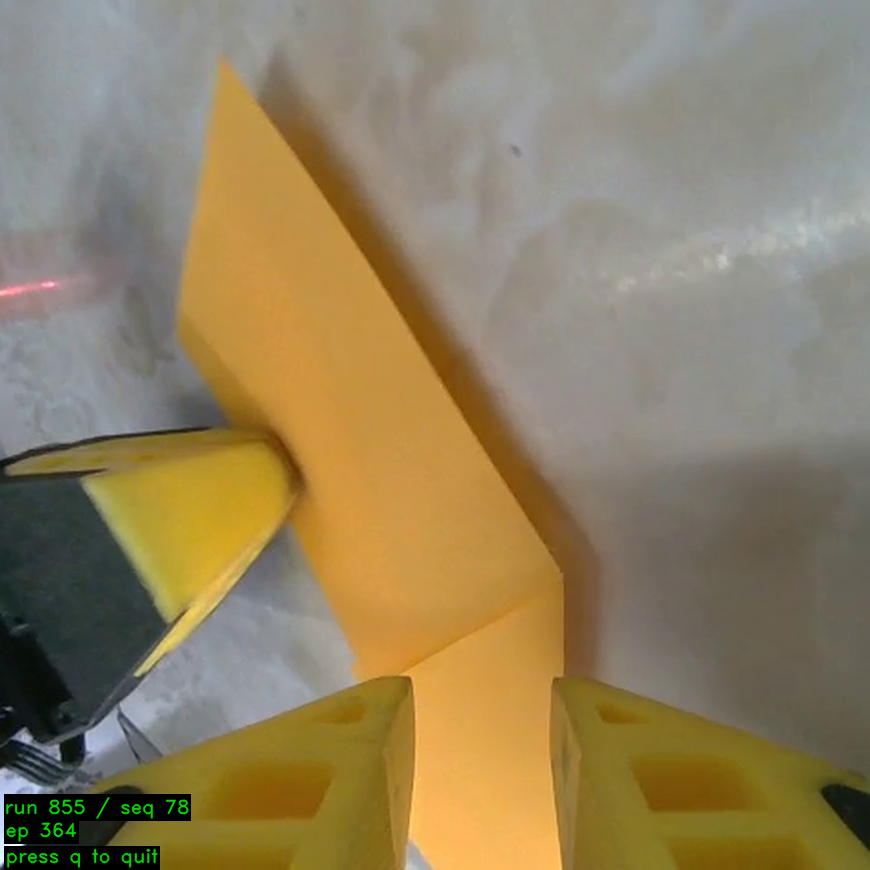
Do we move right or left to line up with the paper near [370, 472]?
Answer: Left.
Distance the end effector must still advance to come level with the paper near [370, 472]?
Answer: 2.1 inches.
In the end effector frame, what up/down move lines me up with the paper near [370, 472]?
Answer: Up by 0.3 inches.
